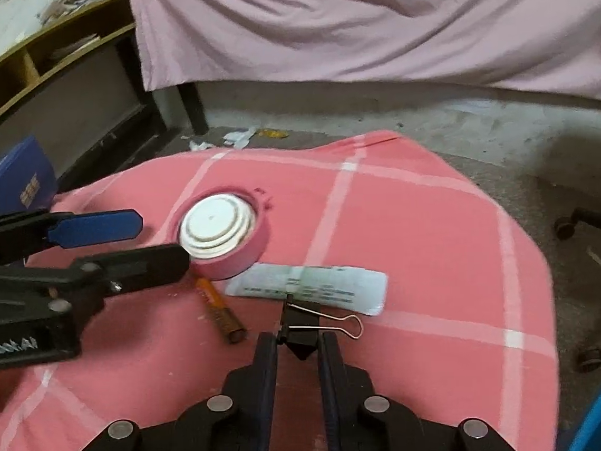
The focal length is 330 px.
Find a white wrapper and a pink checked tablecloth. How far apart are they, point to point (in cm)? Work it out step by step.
White wrapper: at (311, 286), depth ≈ 15.7 cm
Pink checked tablecloth: at (427, 244), depth ≈ 16.2 cm
Difference in the image plane ≈ 6.6 cm
Depth difference = 16.2 - 15.7 = 0.5 cm
Distance = sqrt(difference in the image plane^2 + depth difference^2) = sqrt(6.6^2 + 0.5^2) = 6.6 cm
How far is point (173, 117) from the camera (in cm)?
135.0
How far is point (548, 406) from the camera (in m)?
0.10
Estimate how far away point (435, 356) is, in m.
0.12
